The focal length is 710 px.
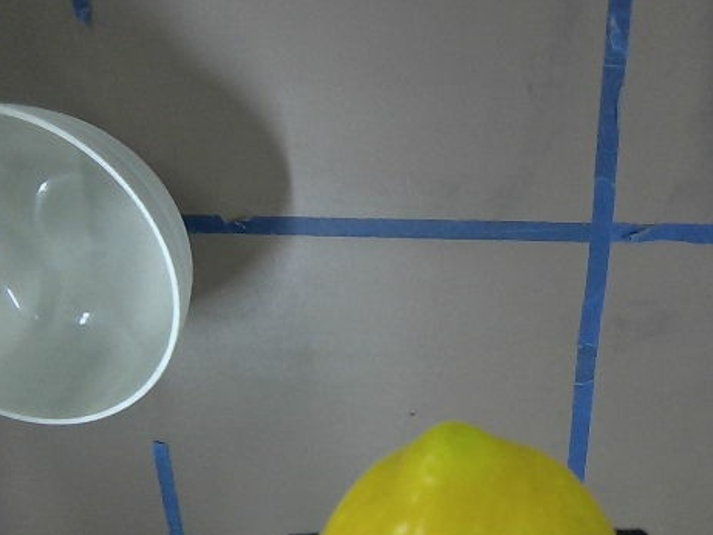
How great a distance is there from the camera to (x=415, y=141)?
1.121 ft

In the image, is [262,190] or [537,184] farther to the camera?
[262,190]

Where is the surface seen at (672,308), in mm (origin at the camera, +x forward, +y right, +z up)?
(348, 159, -20)

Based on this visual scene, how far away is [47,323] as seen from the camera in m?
0.40

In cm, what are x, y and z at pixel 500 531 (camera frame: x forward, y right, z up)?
(11.2, 2.3, -4.3)

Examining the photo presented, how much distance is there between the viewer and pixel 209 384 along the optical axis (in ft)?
1.36

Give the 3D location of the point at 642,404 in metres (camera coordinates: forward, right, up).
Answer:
(0.370, 0.153, -0.073)

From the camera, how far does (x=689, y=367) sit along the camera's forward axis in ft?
1.17

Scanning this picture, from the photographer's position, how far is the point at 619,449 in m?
0.38

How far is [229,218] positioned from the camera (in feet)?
1.23

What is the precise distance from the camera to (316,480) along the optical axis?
16.81 inches

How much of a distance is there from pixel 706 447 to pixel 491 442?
301 millimetres

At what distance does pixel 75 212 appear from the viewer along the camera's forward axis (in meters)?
0.39

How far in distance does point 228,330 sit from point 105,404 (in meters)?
0.08

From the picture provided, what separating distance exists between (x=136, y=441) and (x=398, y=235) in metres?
0.21

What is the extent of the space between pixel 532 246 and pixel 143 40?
0.687 feet

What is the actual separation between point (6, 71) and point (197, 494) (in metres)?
0.26

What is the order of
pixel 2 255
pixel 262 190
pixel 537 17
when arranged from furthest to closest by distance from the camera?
pixel 2 255 > pixel 262 190 > pixel 537 17

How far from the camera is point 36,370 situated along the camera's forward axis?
0.37 m

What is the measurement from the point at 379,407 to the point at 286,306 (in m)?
0.08

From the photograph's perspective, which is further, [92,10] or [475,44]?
[92,10]

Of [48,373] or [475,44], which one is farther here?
[48,373]

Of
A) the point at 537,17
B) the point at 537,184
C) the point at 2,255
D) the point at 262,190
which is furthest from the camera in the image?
the point at 2,255
